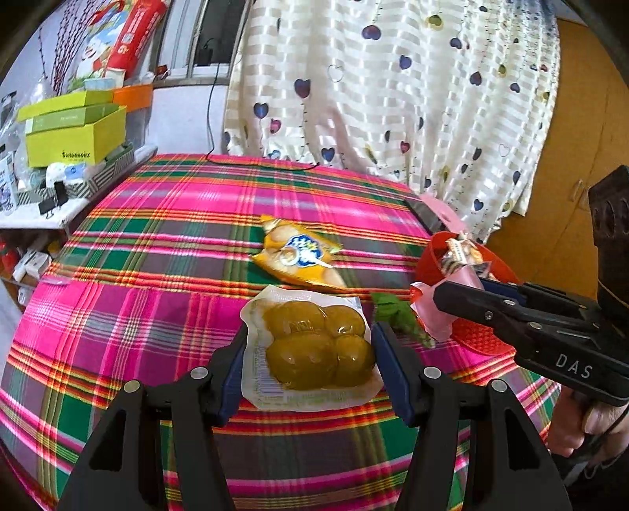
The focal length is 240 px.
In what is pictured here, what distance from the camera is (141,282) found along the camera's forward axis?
0.710 feet

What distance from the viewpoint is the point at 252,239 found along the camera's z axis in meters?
0.317

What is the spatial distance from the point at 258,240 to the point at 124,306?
0.191m

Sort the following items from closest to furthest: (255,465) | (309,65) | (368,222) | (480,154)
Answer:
(255,465)
(368,222)
(309,65)
(480,154)

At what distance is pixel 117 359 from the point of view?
147 mm

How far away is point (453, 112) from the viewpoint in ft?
2.009

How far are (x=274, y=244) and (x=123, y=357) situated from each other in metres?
0.190

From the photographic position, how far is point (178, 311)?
0.676 ft

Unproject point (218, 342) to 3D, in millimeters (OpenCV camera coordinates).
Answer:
(-83, 70, 195)

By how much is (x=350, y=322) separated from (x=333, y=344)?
0.016m

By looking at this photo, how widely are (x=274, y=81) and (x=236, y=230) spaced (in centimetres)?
50.8

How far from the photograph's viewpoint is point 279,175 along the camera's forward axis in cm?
52.5

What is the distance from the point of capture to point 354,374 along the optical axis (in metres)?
0.100

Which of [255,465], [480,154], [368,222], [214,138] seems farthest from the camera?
[480,154]

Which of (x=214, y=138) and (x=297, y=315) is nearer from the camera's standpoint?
(x=297, y=315)

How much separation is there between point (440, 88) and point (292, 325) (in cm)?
88.7

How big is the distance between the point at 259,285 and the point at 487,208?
99.7 centimetres

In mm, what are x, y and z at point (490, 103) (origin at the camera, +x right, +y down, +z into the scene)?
(651, -587, 554)

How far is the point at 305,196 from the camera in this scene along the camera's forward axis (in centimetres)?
45.8

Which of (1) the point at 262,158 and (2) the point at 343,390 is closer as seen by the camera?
(2) the point at 343,390

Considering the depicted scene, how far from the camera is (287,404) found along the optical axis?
0.093 metres

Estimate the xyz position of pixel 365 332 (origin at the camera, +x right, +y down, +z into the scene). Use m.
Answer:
(0.026, 0.035, 0.117)

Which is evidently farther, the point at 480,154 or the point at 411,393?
the point at 480,154
